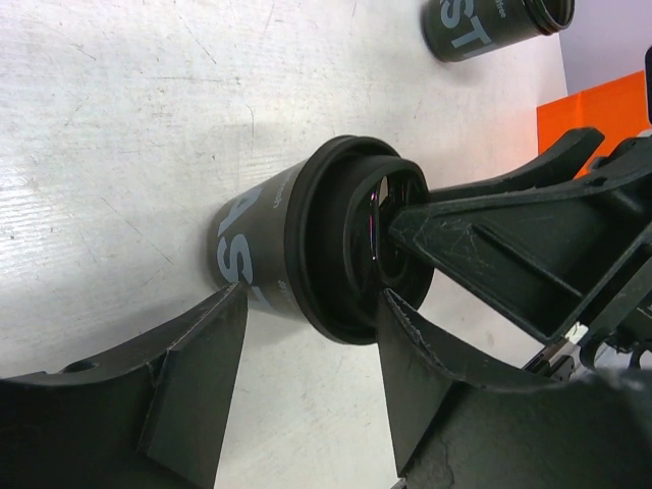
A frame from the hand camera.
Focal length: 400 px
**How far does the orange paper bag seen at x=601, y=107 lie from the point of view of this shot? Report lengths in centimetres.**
47.0 cm

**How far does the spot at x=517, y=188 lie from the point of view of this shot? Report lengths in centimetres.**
20.7 cm

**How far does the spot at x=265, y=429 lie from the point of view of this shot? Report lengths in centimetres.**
24.5 cm

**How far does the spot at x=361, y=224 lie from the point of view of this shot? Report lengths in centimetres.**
15.2 cm

